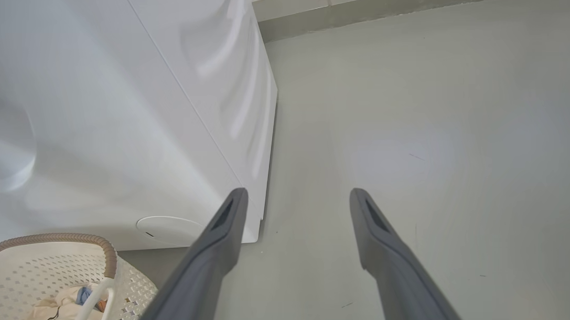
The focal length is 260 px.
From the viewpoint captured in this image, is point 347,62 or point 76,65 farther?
point 347,62

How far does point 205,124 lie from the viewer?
28.5 cm

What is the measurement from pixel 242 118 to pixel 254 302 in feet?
0.881

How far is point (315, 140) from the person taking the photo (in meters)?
0.533

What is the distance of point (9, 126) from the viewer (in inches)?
9.87

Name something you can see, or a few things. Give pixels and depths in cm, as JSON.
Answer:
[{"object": "basket", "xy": [18, 269], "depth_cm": 41.1}, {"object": "wall skirting", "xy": [426, 2], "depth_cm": 74.2}]

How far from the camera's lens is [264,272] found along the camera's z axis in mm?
395

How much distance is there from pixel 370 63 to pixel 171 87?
55.3 centimetres

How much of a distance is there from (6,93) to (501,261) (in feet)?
1.822

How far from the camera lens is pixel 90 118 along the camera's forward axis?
216mm

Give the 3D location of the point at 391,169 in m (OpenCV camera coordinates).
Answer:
(0.183, 0.017, 0.440)

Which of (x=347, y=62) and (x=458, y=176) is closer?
(x=458, y=176)

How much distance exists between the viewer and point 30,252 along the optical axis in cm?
40.0

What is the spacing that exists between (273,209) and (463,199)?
0.981 feet

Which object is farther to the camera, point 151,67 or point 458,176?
point 458,176

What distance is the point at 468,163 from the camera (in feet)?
1.340

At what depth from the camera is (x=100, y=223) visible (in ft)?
1.241

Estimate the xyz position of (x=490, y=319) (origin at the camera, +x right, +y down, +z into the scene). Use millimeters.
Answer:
(237, 185, 286)
